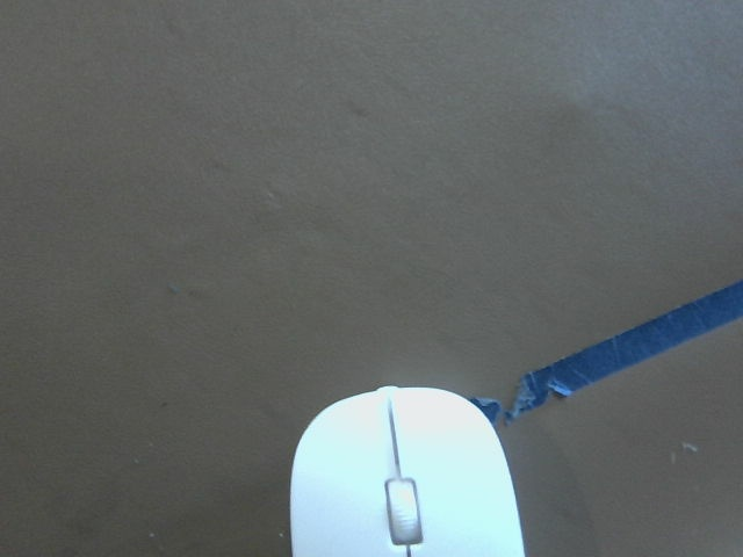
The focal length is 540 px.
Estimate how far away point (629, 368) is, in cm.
15.4
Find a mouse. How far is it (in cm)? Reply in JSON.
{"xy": [401, 472], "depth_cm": 13.3}
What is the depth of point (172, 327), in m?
0.150
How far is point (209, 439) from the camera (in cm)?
15.1
